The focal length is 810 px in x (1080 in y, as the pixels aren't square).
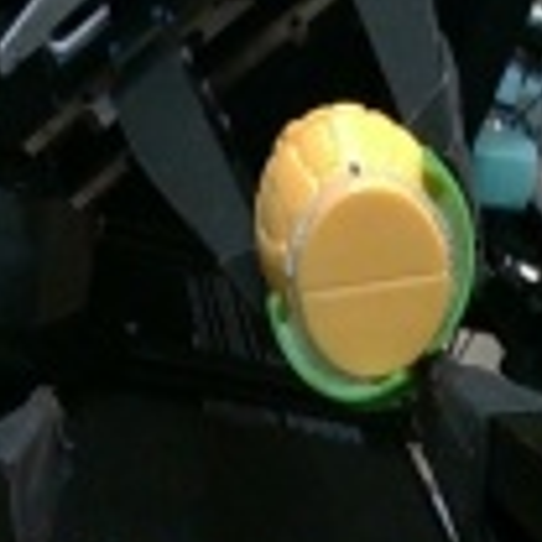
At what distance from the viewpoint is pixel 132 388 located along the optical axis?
563 millimetres

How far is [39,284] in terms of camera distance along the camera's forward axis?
1.703 ft

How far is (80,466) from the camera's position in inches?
19.07

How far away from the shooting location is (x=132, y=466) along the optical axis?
0.501 meters

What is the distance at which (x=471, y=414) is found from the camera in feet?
0.409

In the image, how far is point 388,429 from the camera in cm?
62.6

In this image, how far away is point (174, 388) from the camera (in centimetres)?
57.8

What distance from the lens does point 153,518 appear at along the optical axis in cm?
47.1

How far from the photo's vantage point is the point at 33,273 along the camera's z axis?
0.517 meters
